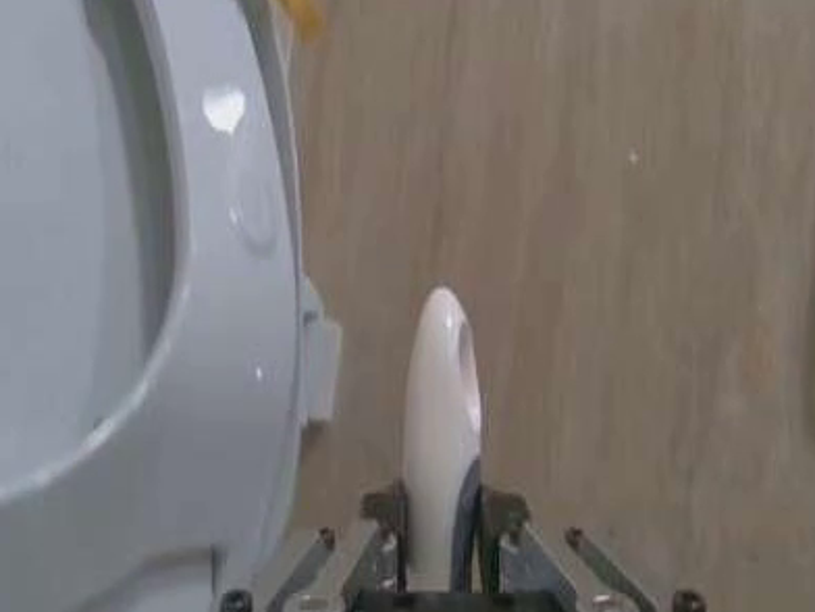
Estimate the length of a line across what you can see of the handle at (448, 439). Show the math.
Real size ~ 2.3 cm
Edges: (403, 438), (480, 441)
Apparent size = sqrt((480 - 403)**2 + (441 - 438)**2) = 77 px
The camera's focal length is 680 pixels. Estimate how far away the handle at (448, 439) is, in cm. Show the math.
Distance = focal length * real size / apparent size = 680 * 2.3 / 77 = 20.3 cm
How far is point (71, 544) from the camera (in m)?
0.344
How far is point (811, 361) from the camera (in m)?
0.531
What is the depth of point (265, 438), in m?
0.428
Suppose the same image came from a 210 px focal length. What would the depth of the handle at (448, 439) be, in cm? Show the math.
Distance = focal length * real size / apparent size = 210 * 2.3 / 77 = 6.3 cm
